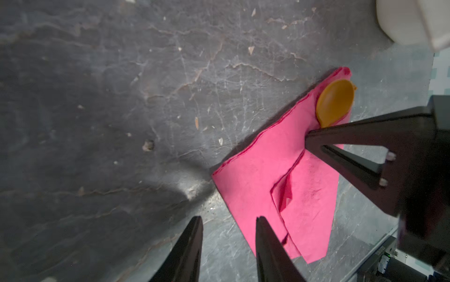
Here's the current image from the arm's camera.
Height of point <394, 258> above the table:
24mm
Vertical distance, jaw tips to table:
23mm
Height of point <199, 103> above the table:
0mm
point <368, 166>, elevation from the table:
46mm
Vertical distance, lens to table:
98mm
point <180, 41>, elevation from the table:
0mm
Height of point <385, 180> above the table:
63mm
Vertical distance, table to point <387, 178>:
65mm
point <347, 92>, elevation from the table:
19mm
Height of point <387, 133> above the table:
64mm
